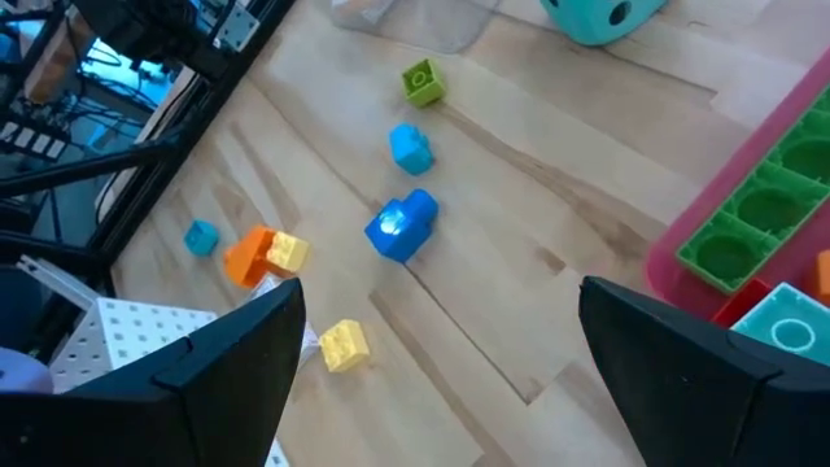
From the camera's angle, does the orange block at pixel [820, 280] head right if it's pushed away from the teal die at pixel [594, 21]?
Yes.

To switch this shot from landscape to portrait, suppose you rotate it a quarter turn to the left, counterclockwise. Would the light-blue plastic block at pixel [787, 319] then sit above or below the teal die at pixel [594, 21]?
Above.

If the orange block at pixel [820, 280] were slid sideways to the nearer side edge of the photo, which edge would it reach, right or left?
Right.

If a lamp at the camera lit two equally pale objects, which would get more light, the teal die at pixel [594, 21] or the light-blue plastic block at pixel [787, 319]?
The light-blue plastic block.

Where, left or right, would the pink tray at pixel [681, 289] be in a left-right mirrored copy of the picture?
Left.

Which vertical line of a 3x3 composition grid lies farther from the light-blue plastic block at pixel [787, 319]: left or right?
Left.

